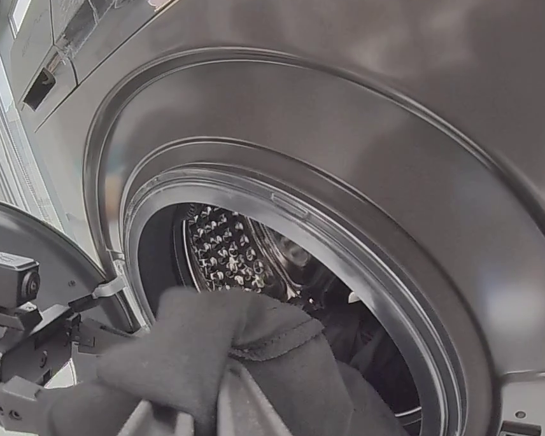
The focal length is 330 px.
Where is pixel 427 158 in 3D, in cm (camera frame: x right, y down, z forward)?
(5.7, -2.0, 11.8)

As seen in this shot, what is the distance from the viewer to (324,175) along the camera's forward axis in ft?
0.508

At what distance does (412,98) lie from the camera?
0.107 m

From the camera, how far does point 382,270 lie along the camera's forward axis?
0.153 meters

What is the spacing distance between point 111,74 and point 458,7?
20.3cm

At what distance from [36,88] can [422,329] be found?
393mm

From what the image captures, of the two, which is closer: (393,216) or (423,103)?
(423,103)

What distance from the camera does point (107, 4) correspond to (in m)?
0.158

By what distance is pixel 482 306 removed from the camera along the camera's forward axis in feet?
0.438

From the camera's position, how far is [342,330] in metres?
0.394

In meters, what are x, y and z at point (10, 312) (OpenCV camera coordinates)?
(-0.170, 0.069, 0.173)

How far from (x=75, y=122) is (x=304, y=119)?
22.8cm

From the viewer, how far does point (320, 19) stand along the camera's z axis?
0.357 ft

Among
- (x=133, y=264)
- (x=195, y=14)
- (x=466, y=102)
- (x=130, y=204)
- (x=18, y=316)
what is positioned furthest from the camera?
(x=133, y=264)

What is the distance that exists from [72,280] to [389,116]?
358mm

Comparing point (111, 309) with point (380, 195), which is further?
point (111, 309)

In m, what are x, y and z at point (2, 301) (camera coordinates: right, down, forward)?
(-0.175, 0.062, 0.171)

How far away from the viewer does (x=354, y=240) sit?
155 millimetres

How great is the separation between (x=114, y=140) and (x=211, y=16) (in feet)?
0.514

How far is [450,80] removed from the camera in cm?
9.7

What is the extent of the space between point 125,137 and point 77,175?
0.401 ft

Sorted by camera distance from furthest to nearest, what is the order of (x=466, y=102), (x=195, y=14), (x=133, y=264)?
(x=133, y=264), (x=195, y=14), (x=466, y=102)

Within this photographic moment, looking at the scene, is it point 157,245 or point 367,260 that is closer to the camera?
point 367,260
